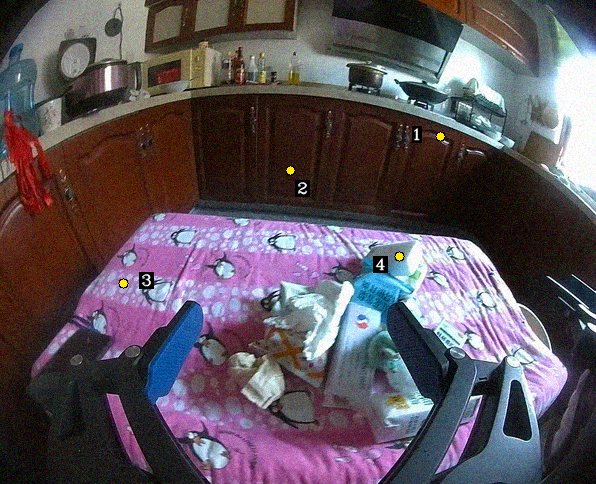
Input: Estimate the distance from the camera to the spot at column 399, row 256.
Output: Roughly 309 mm.
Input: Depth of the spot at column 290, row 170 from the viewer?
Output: Maybe 1268 mm.
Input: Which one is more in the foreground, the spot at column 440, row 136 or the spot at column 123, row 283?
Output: The spot at column 123, row 283 is in front.
